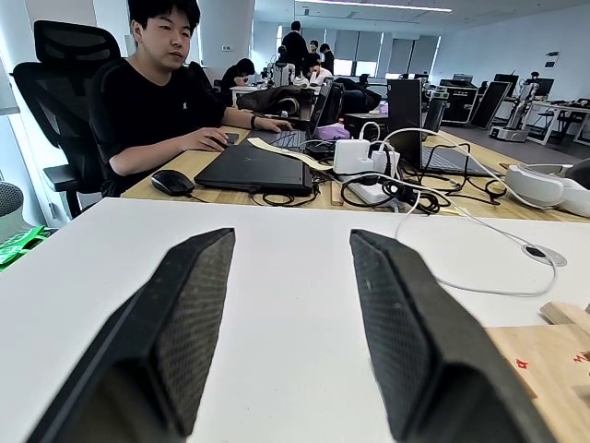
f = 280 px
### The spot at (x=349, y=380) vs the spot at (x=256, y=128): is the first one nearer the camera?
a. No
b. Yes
b

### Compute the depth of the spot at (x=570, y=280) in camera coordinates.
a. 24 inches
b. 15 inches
b

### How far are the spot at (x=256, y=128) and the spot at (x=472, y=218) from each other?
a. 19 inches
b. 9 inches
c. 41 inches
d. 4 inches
c

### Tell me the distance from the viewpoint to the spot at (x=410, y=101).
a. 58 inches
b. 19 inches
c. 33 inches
c

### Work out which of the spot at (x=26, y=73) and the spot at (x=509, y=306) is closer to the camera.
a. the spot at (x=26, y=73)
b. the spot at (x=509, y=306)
b

